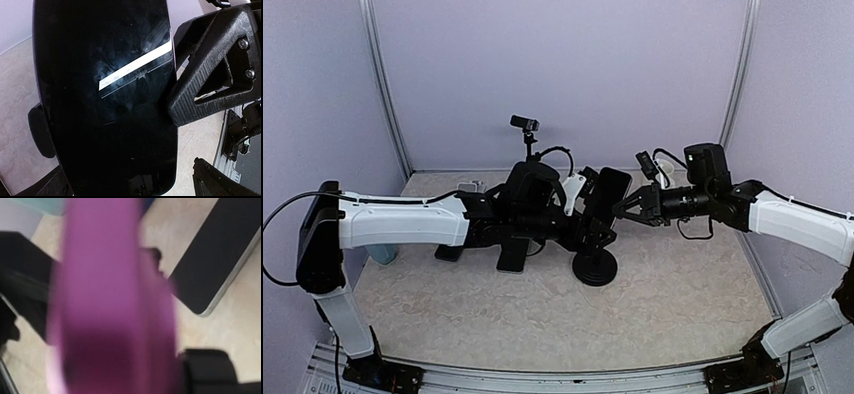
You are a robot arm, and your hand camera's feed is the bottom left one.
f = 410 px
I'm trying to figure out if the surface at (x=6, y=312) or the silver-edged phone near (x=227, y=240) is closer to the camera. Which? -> The surface at (x=6, y=312).
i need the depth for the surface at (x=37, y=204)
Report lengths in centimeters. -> Roughly 64.9 cm.
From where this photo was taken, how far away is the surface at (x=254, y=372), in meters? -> Roughly 0.334 m.
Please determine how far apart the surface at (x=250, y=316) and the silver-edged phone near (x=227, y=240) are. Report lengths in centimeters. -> Roughly 8.0 cm.
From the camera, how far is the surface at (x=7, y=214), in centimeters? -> Roughly 76.8 cm.
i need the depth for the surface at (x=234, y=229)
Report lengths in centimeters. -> Roughly 38.7 cm.
